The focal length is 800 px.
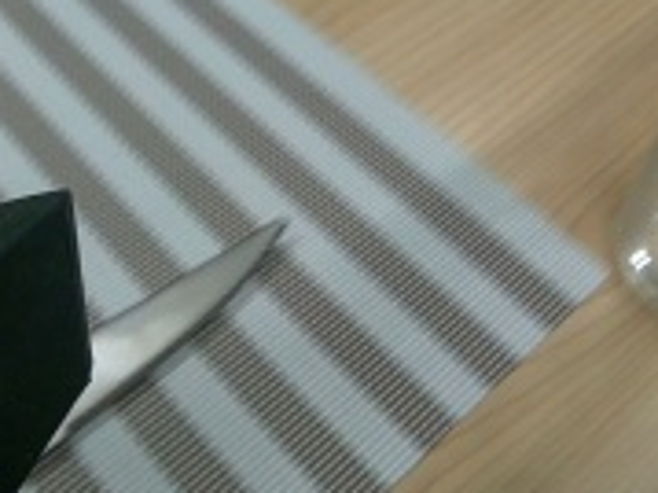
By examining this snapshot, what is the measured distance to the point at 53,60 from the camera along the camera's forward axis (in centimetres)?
24.9

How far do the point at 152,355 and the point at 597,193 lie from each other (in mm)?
130

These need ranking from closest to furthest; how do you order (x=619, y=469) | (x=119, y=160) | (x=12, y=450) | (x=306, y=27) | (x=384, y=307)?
(x=12, y=450), (x=619, y=469), (x=384, y=307), (x=119, y=160), (x=306, y=27)

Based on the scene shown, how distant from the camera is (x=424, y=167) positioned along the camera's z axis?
0.229 m

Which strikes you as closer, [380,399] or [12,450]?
[12,450]

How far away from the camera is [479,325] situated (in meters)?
0.202

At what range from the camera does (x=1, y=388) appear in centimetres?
7.7

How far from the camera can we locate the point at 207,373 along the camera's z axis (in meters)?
0.195

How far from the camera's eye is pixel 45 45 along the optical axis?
25.3 centimetres

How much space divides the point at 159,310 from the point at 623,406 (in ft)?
0.376

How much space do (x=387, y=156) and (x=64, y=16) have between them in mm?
117

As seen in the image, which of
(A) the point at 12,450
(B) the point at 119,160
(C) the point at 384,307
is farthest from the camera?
(B) the point at 119,160

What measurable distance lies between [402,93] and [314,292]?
75 millimetres

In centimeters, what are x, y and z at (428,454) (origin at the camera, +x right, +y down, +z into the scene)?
(2.3, 4.7, 18.5)

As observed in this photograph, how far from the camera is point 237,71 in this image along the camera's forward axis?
24.8cm

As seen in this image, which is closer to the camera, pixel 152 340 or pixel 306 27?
pixel 152 340

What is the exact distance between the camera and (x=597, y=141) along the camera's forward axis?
23.5 cm

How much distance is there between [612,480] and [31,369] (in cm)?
14.4

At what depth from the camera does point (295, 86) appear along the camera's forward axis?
24.5 centimetres

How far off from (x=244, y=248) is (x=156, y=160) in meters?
0.044

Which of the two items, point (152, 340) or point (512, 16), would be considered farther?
point (512, 16)

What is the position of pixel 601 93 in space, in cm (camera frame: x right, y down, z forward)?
(8.7, -4.9, 24.6)

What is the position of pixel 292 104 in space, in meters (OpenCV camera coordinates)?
(-0.011, -0.043, 0.241)
